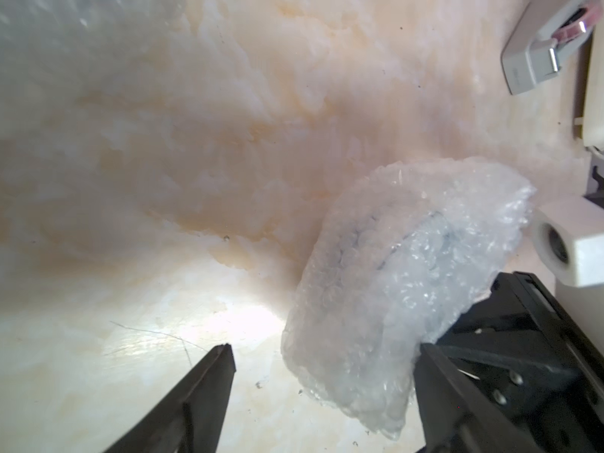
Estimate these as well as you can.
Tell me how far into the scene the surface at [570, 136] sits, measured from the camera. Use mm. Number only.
373

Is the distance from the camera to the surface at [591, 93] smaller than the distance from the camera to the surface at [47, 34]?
no

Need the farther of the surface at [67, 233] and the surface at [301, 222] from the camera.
surface at [301, 222]

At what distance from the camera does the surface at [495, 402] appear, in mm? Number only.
152

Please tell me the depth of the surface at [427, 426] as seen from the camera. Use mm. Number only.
85

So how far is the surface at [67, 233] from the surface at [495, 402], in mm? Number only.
248

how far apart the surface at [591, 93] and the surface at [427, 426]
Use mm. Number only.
544

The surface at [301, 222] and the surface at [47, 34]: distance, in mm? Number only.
141

